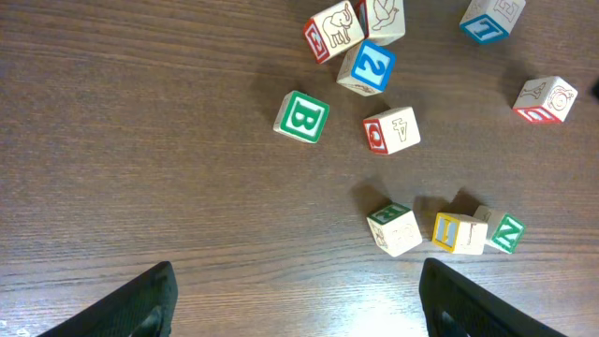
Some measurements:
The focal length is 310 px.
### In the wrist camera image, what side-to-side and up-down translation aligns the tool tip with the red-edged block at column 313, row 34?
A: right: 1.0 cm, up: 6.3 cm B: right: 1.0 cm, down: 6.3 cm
A: right: 1.0 cm, up: 6.3 cm

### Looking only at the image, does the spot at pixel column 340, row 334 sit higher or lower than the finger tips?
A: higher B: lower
B: lower

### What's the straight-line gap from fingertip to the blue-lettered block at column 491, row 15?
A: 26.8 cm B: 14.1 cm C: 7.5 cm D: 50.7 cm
A: 26.8 cm

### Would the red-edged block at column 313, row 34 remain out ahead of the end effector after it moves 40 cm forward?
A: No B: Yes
A: No

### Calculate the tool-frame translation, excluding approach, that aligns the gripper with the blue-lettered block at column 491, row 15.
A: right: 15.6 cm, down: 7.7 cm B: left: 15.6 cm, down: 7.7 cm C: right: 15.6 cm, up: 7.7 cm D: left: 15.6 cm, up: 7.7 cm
C: right: 15.6 cm, up: 7.7 cm

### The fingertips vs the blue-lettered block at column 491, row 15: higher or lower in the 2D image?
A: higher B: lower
B: lower

